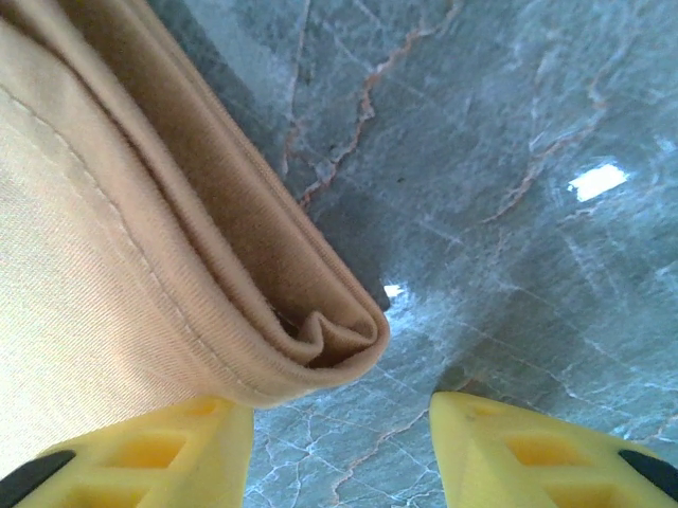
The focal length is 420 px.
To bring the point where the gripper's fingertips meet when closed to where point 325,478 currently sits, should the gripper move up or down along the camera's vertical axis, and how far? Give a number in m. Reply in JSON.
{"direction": "down", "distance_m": 0.027}

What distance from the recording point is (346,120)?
6.0cm

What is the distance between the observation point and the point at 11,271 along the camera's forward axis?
0.074 meters

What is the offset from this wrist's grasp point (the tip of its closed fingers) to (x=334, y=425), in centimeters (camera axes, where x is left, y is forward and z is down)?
(0.3, 0.5, 0.7)

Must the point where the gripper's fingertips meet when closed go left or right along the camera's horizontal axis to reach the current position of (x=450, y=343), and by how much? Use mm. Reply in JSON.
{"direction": "right", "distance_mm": 21}

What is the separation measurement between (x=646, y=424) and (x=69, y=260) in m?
0.118

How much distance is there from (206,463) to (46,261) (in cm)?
4.4

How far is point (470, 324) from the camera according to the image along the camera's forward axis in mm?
78

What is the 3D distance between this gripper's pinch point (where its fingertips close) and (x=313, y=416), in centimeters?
0.9

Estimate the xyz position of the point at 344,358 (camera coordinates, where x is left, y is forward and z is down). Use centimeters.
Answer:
(0.0, 7.5, 1.9)

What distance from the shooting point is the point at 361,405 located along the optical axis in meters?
0.094

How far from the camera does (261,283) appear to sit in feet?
0.235

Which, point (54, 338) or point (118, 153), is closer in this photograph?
point (118, 153)

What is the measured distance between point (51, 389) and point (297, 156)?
7.9 cm

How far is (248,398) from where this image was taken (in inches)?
2.91

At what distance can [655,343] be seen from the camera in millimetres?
76

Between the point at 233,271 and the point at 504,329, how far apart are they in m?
0.051

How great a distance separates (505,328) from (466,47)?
0.050m

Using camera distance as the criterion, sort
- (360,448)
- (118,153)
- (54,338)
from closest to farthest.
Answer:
(118,153) < (54,338) < (360,448)

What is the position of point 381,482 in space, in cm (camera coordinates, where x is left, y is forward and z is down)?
(-1.0, 10.9, 6.2)

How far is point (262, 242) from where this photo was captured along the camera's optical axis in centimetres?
6.8

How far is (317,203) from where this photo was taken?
68 millimetres

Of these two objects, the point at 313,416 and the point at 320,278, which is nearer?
the point at 320,278

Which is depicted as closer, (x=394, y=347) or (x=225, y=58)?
(x=225, y=58)

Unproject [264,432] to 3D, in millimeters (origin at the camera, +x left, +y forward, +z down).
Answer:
(20, 103, 45)

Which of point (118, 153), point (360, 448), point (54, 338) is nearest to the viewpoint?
point (118, 153)

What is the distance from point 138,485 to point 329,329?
0.116 feet
